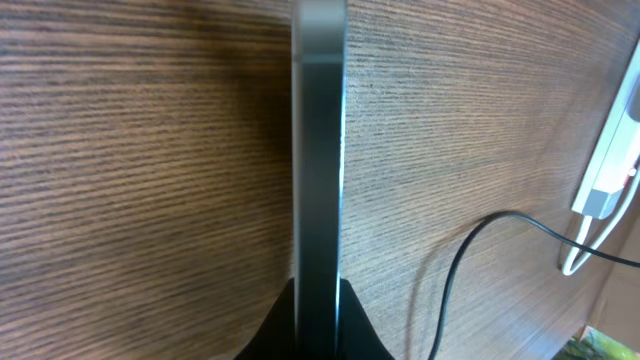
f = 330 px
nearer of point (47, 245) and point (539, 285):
point (47, 245)
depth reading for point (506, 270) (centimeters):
28.9
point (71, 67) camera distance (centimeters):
7.5
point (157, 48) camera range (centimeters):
8.3
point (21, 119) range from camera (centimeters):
7.3
